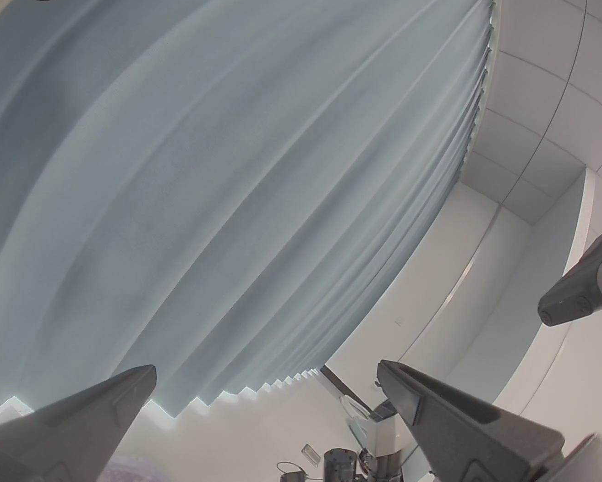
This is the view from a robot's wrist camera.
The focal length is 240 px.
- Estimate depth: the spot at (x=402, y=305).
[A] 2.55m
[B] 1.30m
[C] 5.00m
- A
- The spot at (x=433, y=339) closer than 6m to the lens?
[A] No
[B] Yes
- B
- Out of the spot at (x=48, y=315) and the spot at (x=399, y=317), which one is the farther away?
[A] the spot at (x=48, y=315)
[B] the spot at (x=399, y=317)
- B
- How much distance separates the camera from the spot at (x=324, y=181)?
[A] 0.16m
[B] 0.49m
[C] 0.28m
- B
